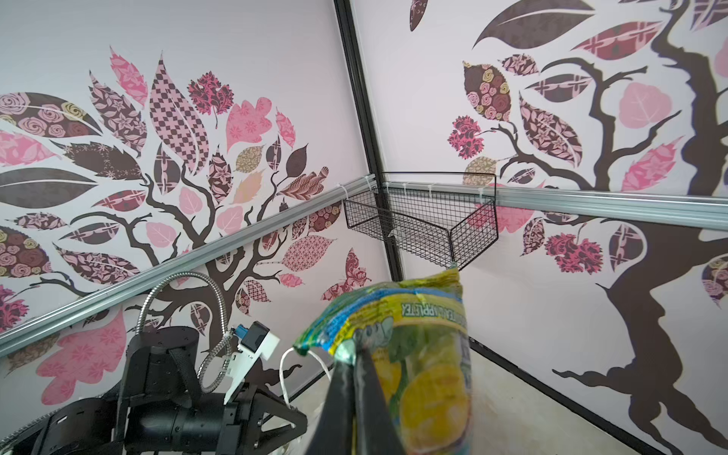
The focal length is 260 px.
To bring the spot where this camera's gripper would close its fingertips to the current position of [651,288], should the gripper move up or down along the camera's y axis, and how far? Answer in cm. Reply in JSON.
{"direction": "down", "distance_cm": 5.3}

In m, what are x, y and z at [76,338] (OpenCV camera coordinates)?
(-0.540, 0.218, 0.494)

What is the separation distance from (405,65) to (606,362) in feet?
2.331

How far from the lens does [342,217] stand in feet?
2.590

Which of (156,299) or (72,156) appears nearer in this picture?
(72,156)

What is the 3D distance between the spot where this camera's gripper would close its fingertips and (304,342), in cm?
2.1

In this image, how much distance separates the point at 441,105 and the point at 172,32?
575 mm

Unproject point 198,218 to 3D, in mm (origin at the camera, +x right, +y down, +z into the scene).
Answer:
(-355, 0, 580)

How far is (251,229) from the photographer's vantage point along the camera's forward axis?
0.613 metres

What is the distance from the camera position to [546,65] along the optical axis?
402 millimetres

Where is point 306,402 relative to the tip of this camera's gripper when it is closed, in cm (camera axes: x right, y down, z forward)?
(-12.9, 40.8, 58.9)

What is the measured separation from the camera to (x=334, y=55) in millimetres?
702

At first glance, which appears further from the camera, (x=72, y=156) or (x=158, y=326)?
(x=158, y=326)

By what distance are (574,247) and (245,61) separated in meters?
0.771

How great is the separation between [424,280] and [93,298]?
63.4cm

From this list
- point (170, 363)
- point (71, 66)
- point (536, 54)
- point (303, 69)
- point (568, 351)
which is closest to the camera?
point (170, 363)

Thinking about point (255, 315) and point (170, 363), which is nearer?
point (170, 363)

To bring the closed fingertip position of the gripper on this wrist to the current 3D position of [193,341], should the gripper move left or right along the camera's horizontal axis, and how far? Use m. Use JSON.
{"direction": "left", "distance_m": 0.204}

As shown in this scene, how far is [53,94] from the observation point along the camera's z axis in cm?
43.4

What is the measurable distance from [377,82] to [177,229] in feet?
1.966

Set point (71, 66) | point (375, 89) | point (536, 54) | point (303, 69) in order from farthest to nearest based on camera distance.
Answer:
point (375, 89) > point (303, 69) > point (71, 66) > point (536, 54)

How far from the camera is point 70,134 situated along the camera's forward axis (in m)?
0.451

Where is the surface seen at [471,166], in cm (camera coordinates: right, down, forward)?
(26.1, -10.9, 56.9)

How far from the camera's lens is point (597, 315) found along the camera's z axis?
1.574 feet

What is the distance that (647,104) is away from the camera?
13.18 inches

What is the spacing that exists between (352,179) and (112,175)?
1.796 ft

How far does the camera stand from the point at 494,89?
0.474 metres
